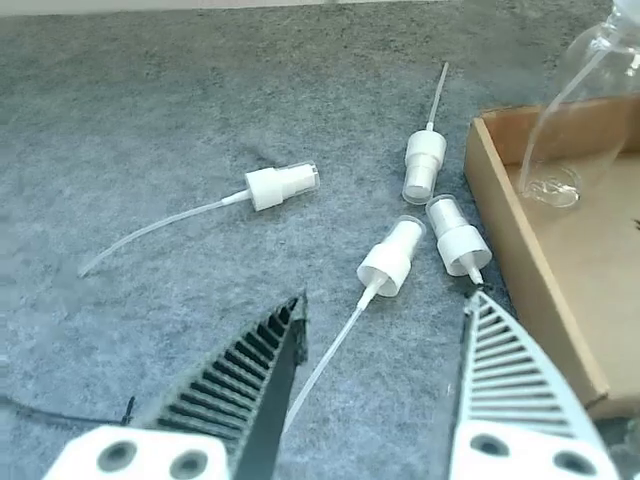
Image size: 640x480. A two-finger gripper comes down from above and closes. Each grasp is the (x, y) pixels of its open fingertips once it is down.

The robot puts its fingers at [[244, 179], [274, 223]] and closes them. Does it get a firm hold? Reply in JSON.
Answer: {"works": true}

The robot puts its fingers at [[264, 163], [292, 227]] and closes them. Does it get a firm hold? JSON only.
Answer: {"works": true}

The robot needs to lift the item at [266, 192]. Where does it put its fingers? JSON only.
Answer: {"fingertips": [[275, 166], [283, 225]]}

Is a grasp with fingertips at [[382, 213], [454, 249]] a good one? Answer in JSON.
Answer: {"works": false, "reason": "blocked"}

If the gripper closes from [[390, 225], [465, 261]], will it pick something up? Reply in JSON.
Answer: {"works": false, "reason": "blocked"}

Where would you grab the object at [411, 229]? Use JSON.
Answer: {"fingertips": [[346, 259], [421, 300]]}

